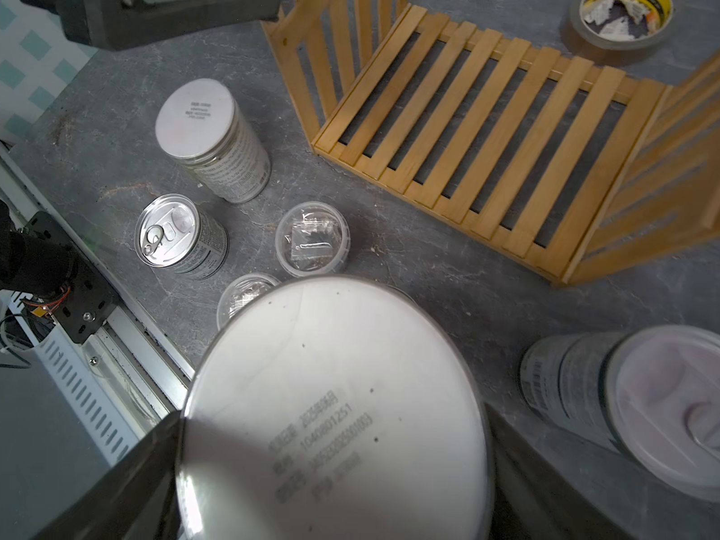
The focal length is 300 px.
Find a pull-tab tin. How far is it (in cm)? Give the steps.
Position in the image: (176, 238)
Opposite edges: (172, 269), (193, 203)
Apparent size = sqrt((193 - 172)**2 + (269 - 203)**2) = 69 px
Actual size ~ 6.7 cm
Distance from the camera = focal length * actual size / apparent size = 300 * 6.7 / 69 = 29.1 cm
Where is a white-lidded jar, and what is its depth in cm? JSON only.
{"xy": [335, 397], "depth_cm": 8.8}
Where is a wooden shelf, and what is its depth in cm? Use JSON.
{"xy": [484, 140], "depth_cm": 32.8}
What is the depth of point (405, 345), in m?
0.090
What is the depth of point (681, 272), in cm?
26.9
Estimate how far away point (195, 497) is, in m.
0.081
